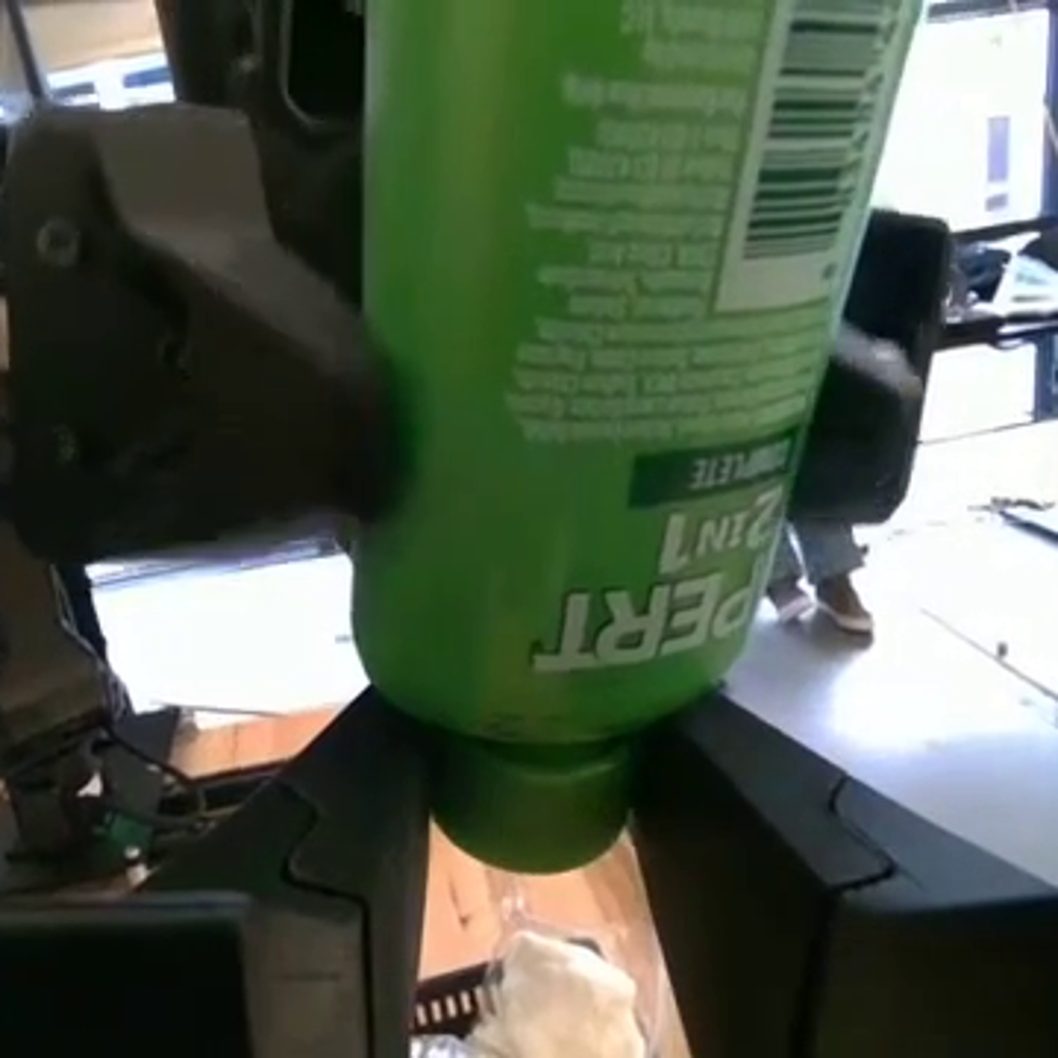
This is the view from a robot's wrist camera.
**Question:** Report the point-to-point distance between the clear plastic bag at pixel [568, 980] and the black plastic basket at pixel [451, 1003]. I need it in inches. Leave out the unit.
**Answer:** 3.0

